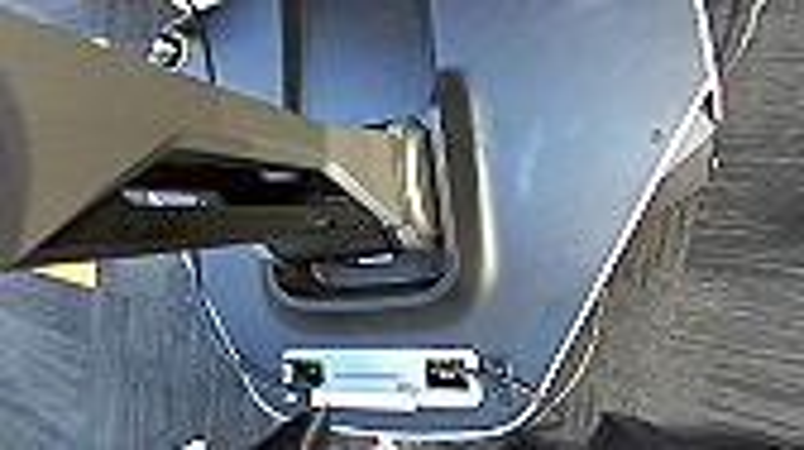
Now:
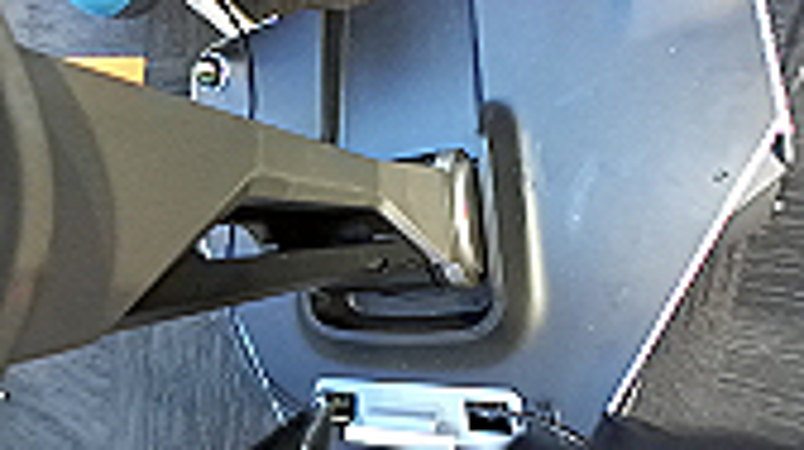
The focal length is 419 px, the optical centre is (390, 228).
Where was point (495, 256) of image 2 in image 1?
[447, 219]
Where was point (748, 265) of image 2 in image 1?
[697, 228]
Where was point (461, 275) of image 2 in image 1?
[413, 237]
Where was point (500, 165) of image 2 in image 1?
[452, 132]
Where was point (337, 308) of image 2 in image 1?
[303, 281]
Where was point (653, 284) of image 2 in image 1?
[595, 241]
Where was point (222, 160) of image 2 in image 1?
[141, 105]
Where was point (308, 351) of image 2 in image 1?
[275, 324]
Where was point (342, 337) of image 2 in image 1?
[307, 307]
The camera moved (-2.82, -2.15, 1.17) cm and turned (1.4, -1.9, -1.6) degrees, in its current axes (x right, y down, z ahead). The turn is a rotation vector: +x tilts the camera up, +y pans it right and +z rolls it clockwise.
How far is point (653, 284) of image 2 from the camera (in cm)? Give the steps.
In image 1: (595, 241)
Lens distortion: small
With the camera's turn undone = (595, 241) rotated by (-1.4, 1.9, 1.6) degrees = (612, 258)
Parallax in x = 612 − 653 = -41 px
Pixels from centre = 612 − 390 = 222 px
Depth = (focal length × move right − pixels from centre × move ahead) ÷ parallax = (419 × (-2.82) − 222 × 1.17) ÷ (-41) = (-1181.58 − 259.74) ÷ (-41) = -1441.32 ÷ (-41) = 35.2 cm
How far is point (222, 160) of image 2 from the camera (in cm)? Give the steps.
In image 1: (141, 105)
Lens distortion: small
With the camera's turn undone = (141, 105) rotated by (-1.4, 1.9, 1.6) degrees = (164, 112)
Parallax in x = 164 − 222 = -58 px
Pixels from centre = 164 − 390 = -226 px
Depth = (focal length × move right − pixels from centre × move ahead) ÷ parallax = (419 × (-2.82) − (-226) × 1.17) ÷ (-58) = (-1181.58 − (-264.42)) ÷ (-58) = -917.16 ÷ (-58) = 15.8 cm
